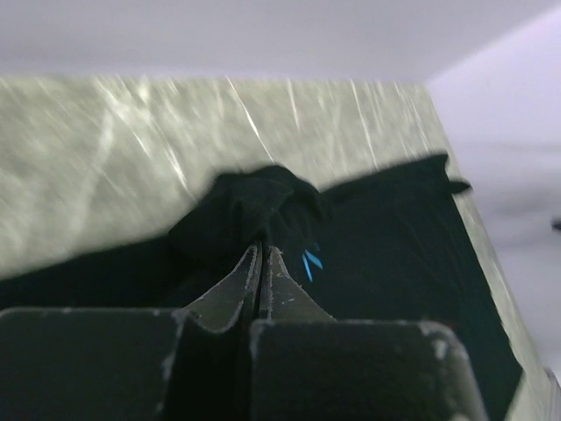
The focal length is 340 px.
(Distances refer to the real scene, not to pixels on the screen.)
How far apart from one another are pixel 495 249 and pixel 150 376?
0.89m

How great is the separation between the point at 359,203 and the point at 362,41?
0.19 m

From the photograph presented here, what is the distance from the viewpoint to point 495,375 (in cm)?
54.1

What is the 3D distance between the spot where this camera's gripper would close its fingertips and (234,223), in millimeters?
64

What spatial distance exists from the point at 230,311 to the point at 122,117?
209 millimetres

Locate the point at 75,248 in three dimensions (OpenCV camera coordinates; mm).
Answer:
(-118, 21, 197)

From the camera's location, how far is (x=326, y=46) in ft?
1.21

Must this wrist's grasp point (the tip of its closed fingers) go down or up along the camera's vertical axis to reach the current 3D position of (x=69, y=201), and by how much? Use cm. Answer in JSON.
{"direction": "up", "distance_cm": 2.4}

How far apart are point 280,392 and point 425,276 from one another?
49.0 centimetres

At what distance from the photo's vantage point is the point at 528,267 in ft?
2.41

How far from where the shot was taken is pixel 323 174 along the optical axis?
383mm

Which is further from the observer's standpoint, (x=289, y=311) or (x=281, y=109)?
(x=281, y=109)

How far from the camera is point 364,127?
0.48 meters

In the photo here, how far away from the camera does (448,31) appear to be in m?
0.48

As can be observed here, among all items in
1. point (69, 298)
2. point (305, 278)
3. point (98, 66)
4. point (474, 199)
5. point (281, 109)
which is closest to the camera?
point (69, 298)

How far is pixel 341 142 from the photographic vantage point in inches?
16.89

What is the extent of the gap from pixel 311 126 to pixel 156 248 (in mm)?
241

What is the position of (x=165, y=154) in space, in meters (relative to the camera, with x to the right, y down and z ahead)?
(-0.085, -0.043, 0.254)

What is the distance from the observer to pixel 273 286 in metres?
0.10

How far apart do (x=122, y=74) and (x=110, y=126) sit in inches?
1.80

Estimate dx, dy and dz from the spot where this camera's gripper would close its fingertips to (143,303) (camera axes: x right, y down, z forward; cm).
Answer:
(-7.6, 3.7, 5.6)

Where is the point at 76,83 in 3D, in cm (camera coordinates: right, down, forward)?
(-13.4, -8.5, 22.4)

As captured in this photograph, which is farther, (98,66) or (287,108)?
(287,108)

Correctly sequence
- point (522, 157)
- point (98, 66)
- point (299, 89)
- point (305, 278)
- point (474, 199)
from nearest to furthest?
point (98, 66) < point (305, 278) < point (299, 89) < point (522, 157) < point (474, 199)

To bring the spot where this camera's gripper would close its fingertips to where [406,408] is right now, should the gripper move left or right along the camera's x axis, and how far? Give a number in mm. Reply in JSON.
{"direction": "right", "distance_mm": 17}

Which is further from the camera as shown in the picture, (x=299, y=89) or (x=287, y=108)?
(x=299, y=89)

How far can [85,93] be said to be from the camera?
0.743ft
